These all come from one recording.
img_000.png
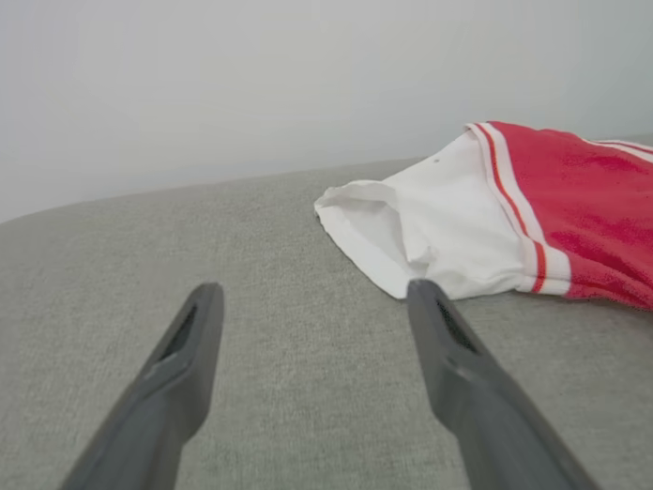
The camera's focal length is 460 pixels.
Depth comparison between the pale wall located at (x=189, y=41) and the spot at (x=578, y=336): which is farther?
pale wall located at (x=189, y=41)
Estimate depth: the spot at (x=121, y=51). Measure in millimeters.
431
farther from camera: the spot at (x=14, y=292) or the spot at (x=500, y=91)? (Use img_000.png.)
spot at (x=500, y=91)
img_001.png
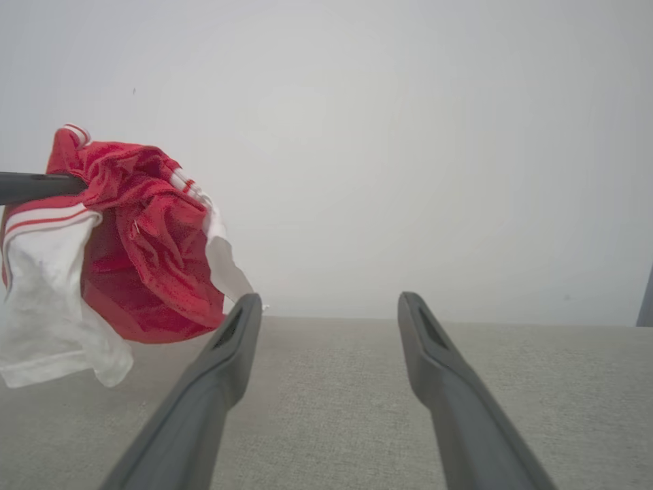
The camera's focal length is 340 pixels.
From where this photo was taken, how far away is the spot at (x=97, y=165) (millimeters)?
219
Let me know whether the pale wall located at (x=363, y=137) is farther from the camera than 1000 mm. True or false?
false
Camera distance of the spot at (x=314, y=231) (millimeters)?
551
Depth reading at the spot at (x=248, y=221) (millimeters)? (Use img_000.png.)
315
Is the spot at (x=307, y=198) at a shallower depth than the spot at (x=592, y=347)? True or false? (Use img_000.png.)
false
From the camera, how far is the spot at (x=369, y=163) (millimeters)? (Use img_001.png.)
494
